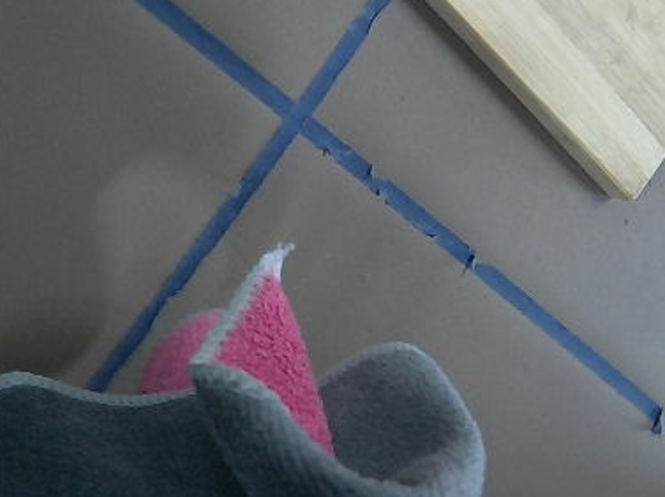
point (618, 337) distance from viewpoint (cm): 49.1
point (64, 333) distance from viewpoint (cm): 36.1
point (297, 300) distance from viewpoint (cm): 40.2
point (69, 404) distance from viewpoint (cm): 21.3
point (343, 212) distance from viewpoint (cm): 40.2
point (34, 323) distance from viewpoint (cm): 35.4
